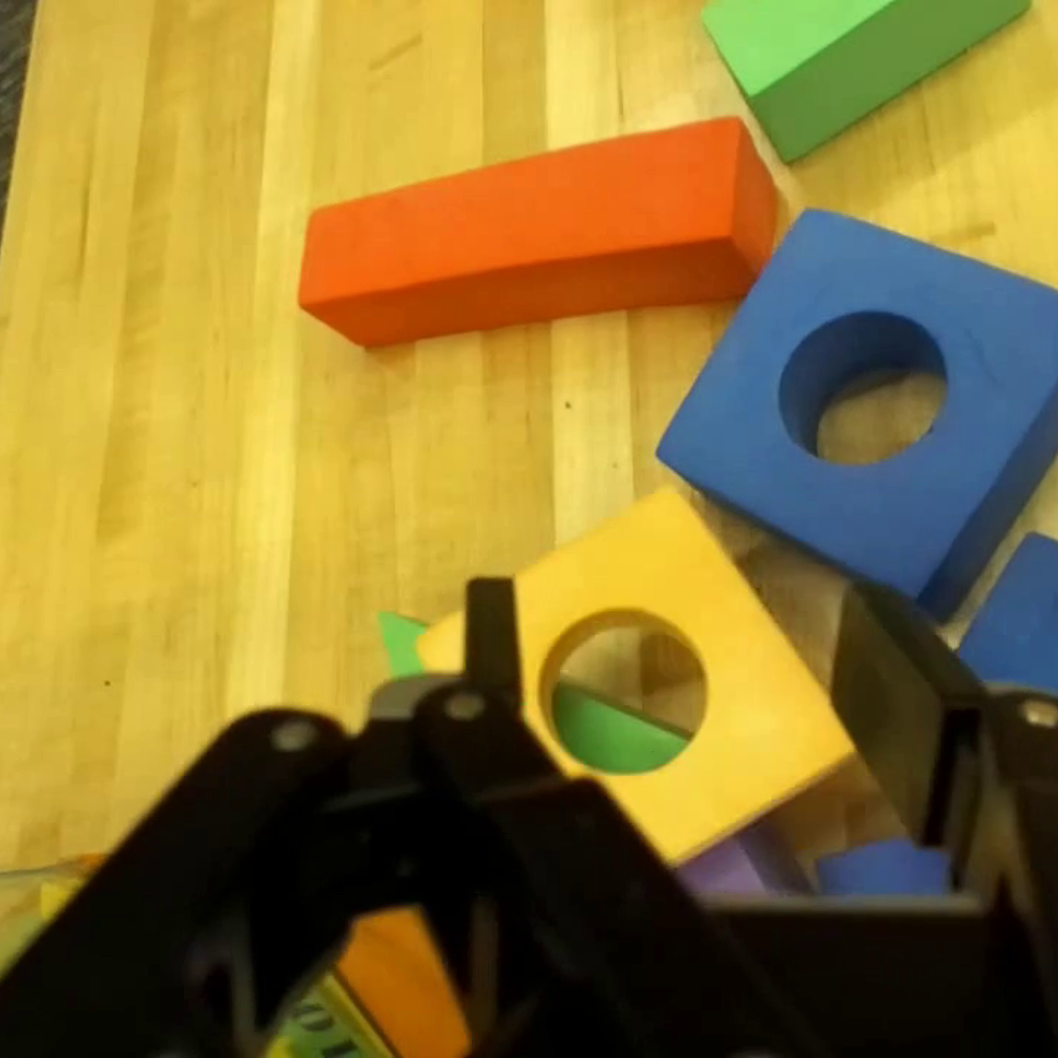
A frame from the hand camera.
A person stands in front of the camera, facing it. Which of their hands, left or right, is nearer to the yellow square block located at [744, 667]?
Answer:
left
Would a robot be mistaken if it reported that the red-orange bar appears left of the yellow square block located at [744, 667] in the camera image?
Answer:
no
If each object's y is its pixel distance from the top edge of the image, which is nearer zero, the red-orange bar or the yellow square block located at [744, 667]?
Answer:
the red-orange bar
